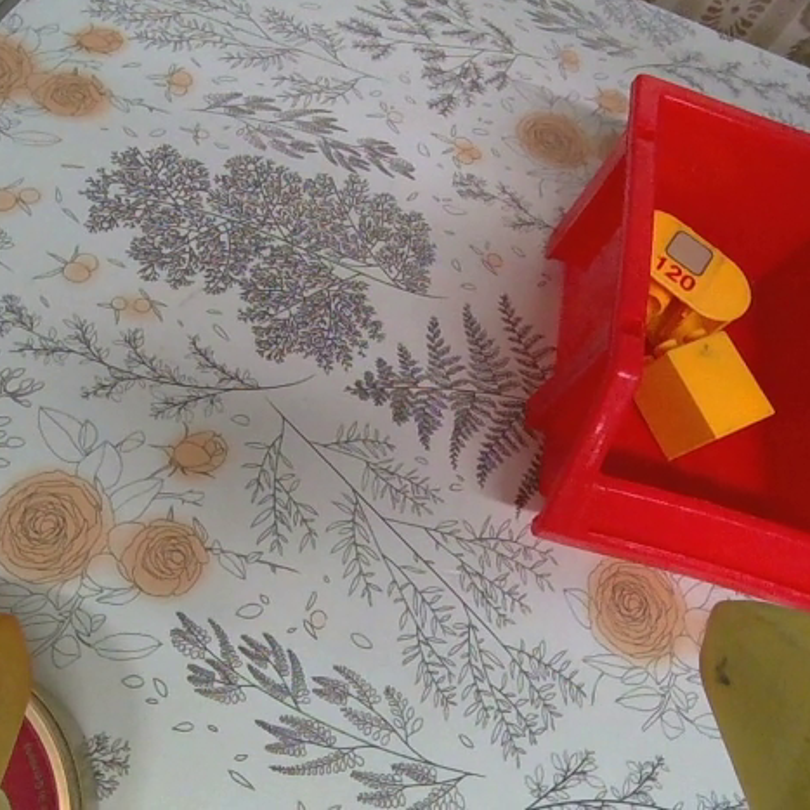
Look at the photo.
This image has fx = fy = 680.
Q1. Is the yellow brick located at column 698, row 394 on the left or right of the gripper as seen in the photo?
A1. right

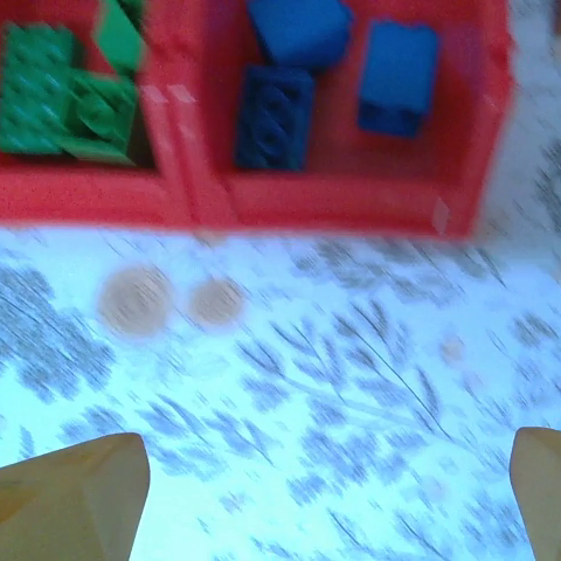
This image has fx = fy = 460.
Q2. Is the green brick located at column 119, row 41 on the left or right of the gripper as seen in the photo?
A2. left

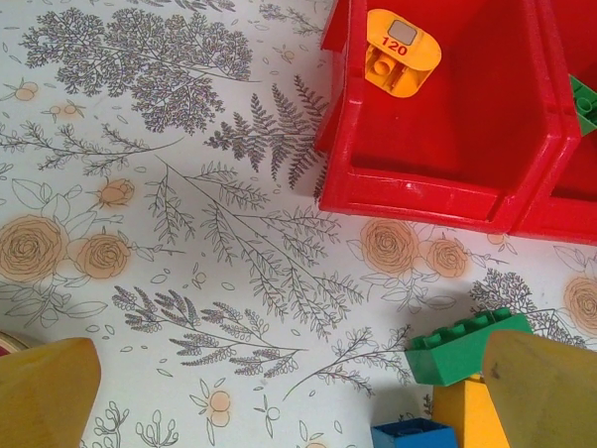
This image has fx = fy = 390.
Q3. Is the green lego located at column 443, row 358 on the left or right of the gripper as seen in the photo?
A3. right

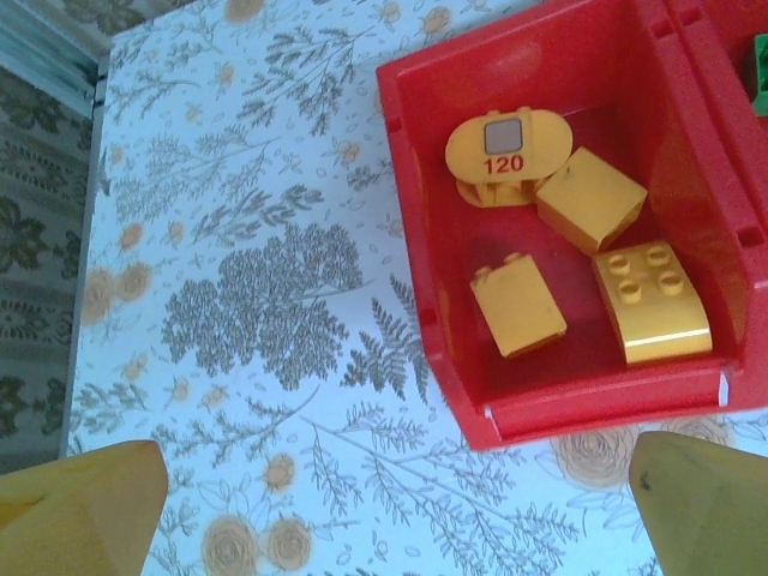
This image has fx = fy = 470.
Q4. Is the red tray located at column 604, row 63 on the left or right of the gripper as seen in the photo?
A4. right

